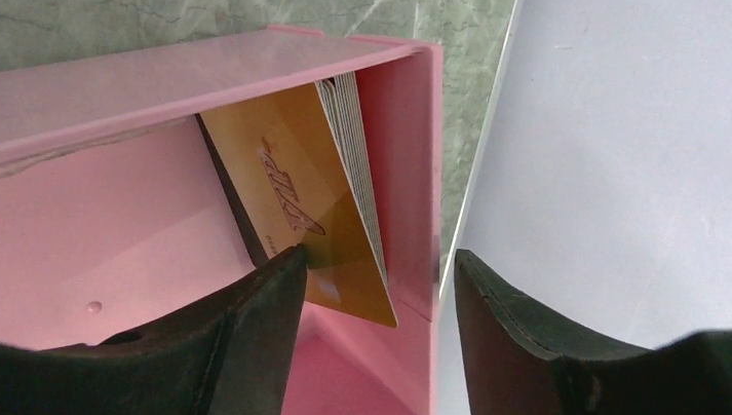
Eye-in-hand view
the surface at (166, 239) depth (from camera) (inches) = 6.2
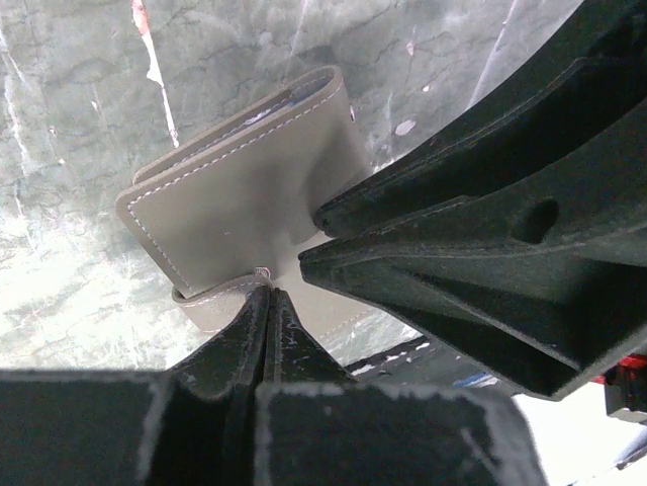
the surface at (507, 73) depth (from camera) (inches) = 6.9
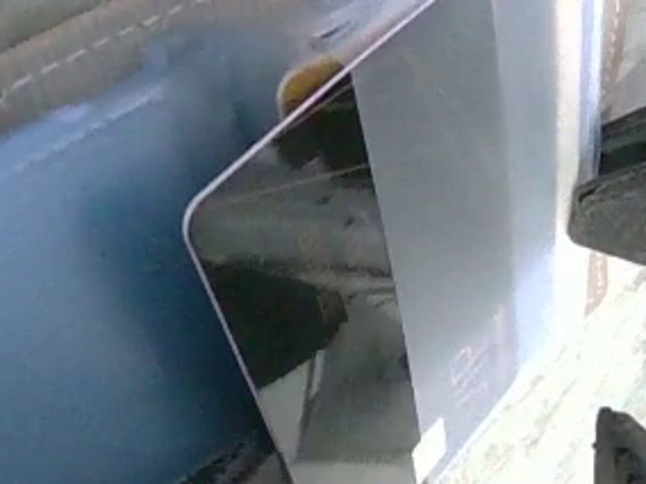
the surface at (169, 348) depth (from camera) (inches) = 5.1
